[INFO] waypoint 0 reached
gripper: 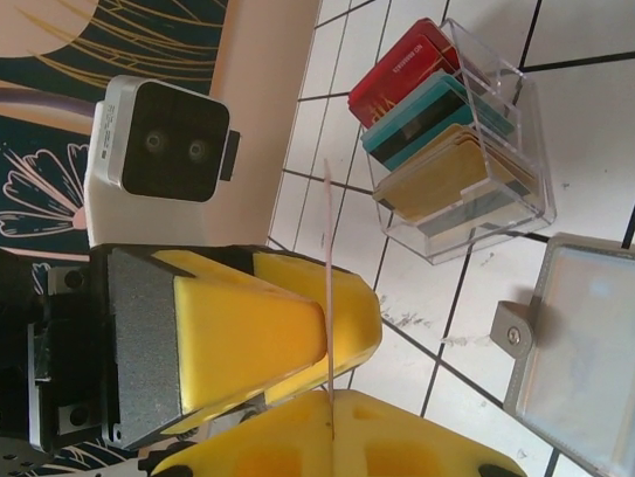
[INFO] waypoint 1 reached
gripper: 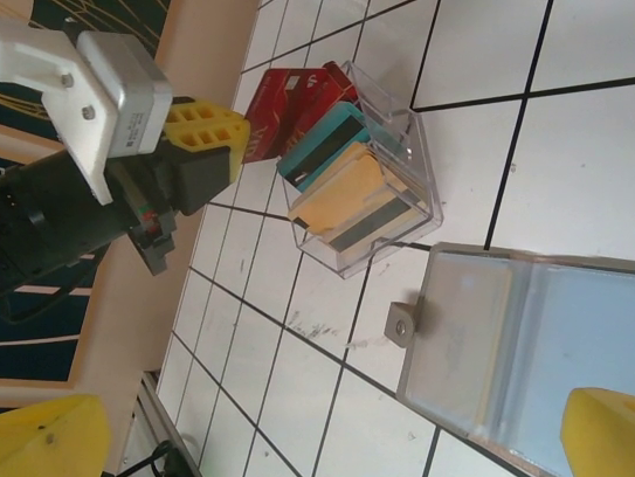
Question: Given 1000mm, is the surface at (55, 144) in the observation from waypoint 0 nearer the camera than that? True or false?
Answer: true

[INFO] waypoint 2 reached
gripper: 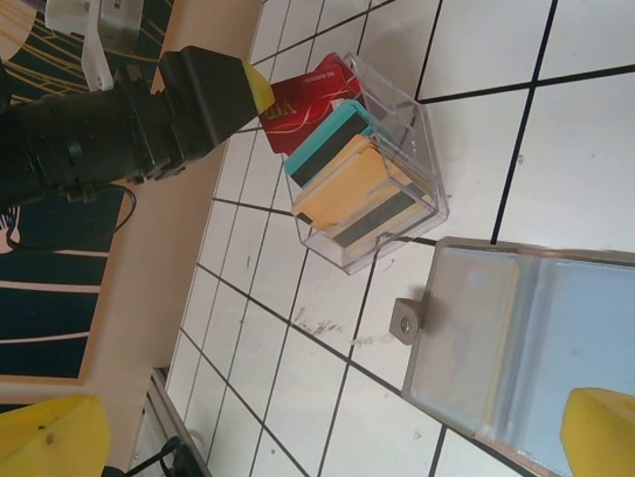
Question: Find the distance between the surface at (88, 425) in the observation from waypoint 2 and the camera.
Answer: 87mm

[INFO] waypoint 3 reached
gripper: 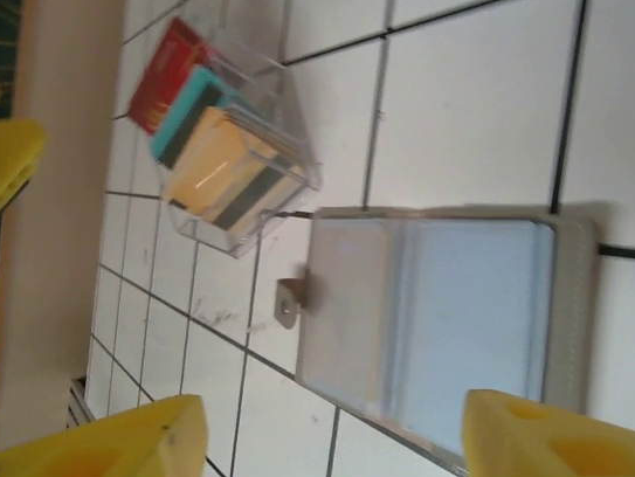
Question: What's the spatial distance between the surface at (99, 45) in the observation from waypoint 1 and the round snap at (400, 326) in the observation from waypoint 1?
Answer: 214mm

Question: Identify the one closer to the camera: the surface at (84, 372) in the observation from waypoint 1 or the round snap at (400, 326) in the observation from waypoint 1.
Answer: the round snap at (400, 326) in the observation from waypoint 1

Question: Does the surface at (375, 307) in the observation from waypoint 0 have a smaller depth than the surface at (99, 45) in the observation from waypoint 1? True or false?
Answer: true

